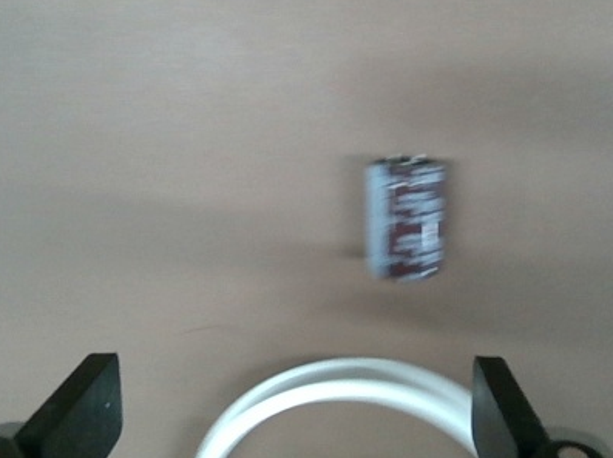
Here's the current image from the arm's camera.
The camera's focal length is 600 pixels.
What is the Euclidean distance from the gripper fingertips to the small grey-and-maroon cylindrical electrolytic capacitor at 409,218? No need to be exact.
9cm
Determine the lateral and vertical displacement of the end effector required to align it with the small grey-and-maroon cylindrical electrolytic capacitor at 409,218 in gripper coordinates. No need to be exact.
right by 4cm, up by 3cm
